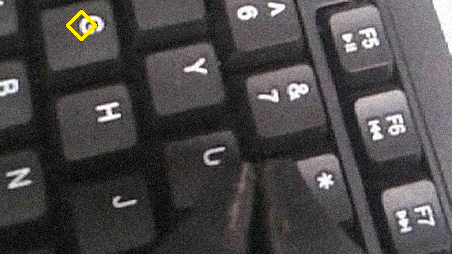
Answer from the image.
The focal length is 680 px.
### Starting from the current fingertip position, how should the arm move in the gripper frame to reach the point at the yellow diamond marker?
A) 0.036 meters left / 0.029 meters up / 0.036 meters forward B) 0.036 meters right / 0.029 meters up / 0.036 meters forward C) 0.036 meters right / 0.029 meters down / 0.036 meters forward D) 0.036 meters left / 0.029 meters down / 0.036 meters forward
A

